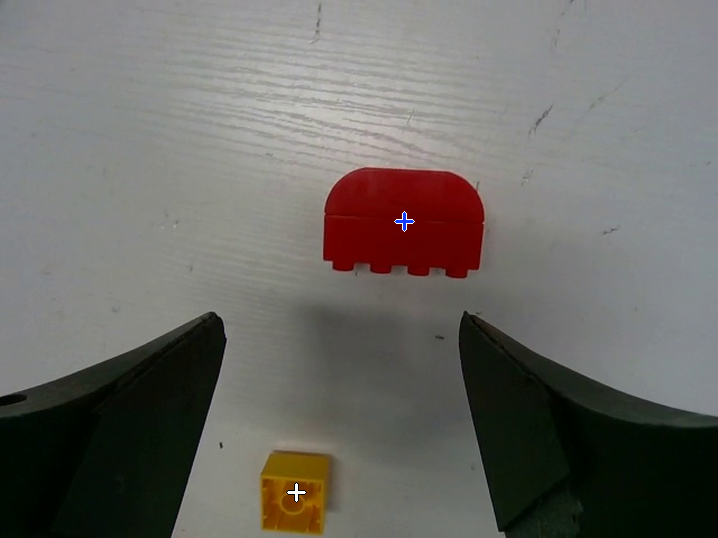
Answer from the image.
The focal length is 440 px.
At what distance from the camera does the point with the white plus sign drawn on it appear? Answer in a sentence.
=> The camera depth at the point with the white plus sign drawn on it is 217 millimetres.
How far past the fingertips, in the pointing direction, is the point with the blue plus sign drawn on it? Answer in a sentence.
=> The gripper's remaining advance to be level with the point with the blue plus sign drawn on it is 46 millimetres.
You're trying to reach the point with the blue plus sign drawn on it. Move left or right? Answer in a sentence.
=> With respect to the fingers, the point with the blue plus sign drawn on it is located on the right.
